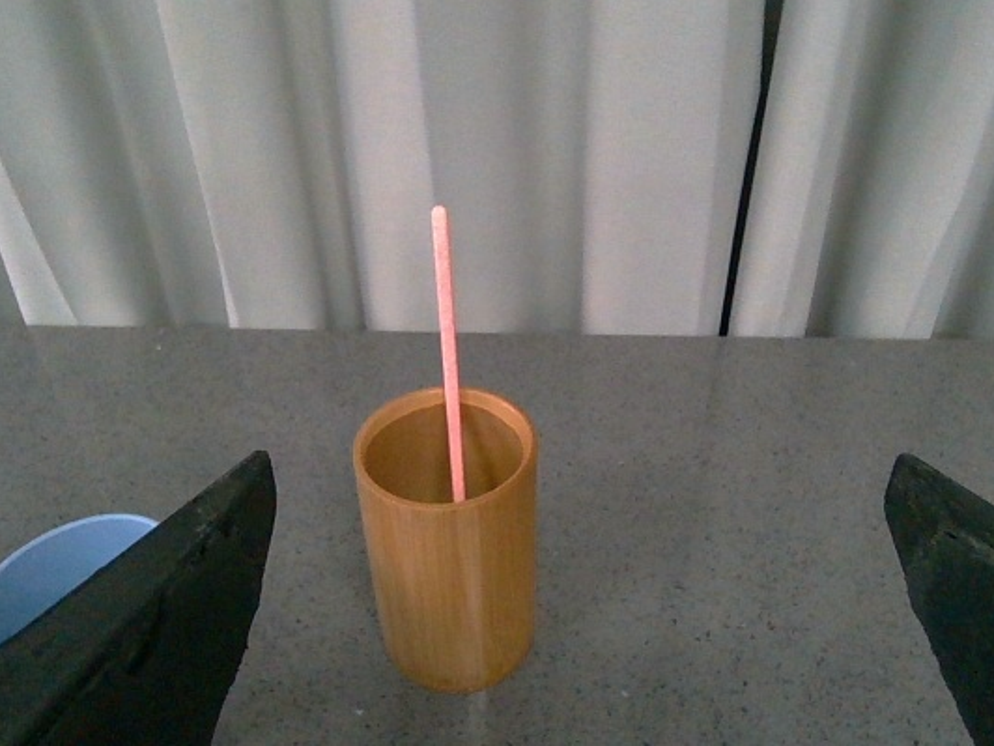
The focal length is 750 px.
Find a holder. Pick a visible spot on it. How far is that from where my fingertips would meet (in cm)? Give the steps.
Where the fingertips would meet: at (563, 474), depth ≈ 10.0 cm
Holder: at (449, 580), depth ≈ 31.8 cm
Forward = object depth − fingertip depth = 31.8 − 10.0 = 21.8 cm
Right of the fingertips ≈ -3.2 cm
Down from the fingertips ≈ 9.5 cm
Straight-line distance = √(forward² + right² + down²) = √(21.8² + (-3.2)² + 9.5²) = 24.0 cm
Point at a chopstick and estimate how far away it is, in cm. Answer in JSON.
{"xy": [445, 344], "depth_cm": 35.2}
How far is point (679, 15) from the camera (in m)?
0.509
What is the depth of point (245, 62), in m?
0.541
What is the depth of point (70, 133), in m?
0.584
